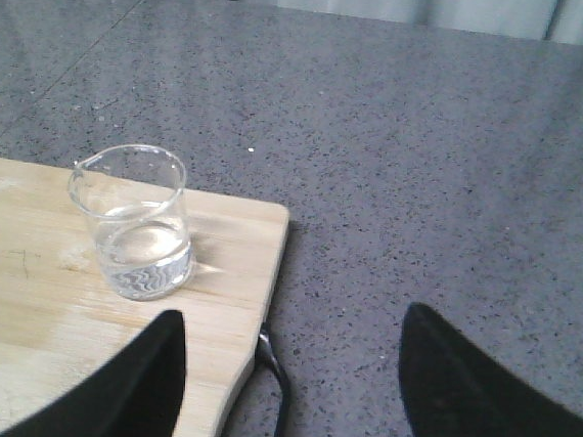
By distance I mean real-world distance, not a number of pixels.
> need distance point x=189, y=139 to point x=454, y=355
310 mm
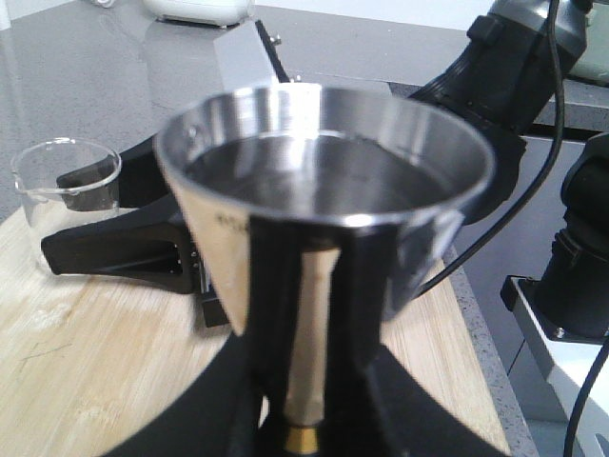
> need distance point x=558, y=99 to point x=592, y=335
231 mm
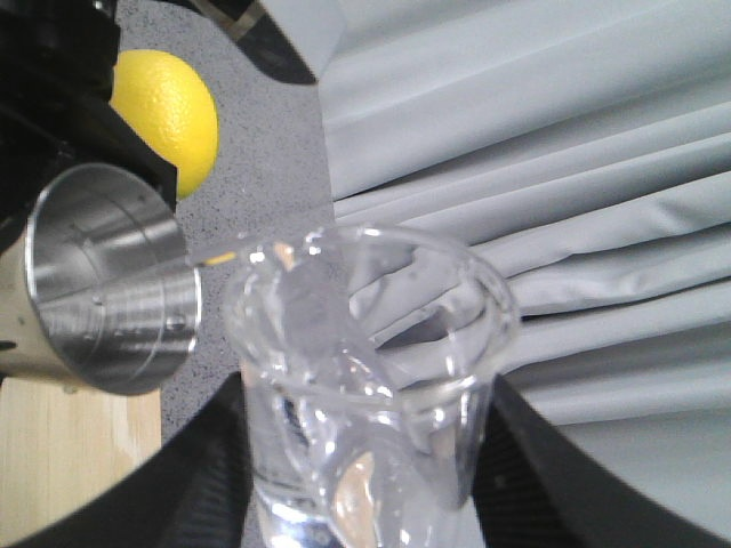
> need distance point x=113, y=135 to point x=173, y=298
66 mm
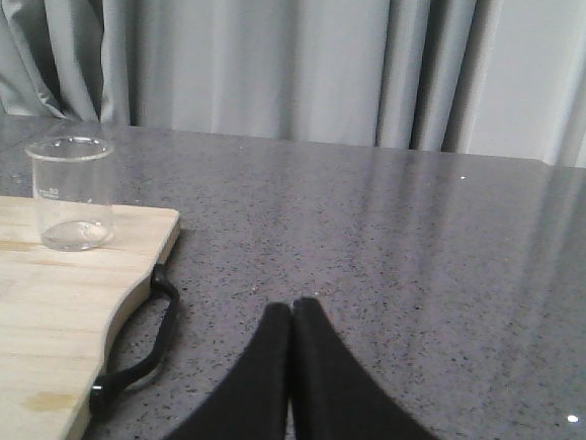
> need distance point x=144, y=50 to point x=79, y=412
580 mm
